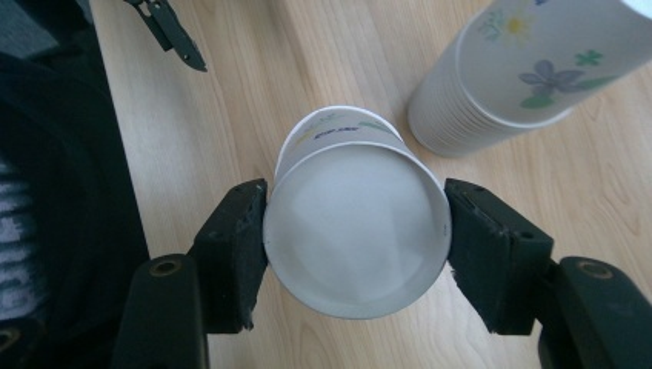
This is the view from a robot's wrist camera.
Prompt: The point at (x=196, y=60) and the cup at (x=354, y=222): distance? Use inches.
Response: 5.6 in

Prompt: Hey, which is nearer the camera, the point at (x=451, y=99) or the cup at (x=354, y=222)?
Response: the cup at (x=354, y=222)

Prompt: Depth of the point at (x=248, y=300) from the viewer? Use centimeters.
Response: 7.9 cm

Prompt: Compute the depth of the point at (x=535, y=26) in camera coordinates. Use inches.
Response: 5.0 in

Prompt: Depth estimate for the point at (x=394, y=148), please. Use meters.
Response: 0.082 m

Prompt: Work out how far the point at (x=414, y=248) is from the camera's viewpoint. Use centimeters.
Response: 9.1 cm

